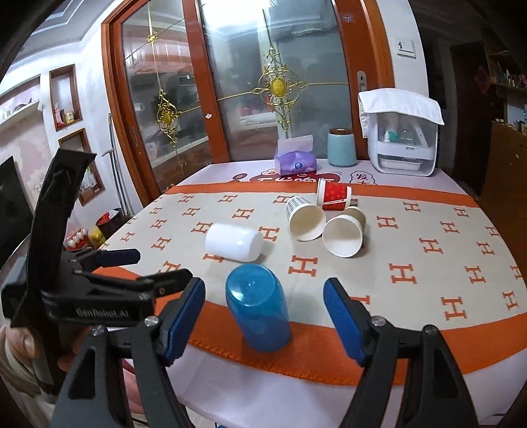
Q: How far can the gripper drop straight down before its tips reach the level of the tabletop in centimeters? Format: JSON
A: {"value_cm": 14.8}
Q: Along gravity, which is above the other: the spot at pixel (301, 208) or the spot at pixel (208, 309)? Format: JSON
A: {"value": "spot at pixel (301, 208)"}
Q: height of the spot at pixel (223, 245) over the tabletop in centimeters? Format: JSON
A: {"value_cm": 4.0}
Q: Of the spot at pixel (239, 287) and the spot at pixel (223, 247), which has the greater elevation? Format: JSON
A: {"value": "spot at pixel (239, 287)"}
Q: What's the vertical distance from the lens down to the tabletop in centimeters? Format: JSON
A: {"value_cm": 25.0}
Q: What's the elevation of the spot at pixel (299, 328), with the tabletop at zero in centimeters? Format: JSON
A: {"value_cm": 0.0}
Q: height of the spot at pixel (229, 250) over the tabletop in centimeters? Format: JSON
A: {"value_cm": 3.4}
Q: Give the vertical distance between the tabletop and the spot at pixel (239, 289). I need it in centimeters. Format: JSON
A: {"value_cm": 9.7}
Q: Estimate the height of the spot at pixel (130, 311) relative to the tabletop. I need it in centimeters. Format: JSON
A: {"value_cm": 17.0}
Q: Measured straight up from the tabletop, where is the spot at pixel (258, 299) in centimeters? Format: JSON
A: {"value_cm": 9.7}
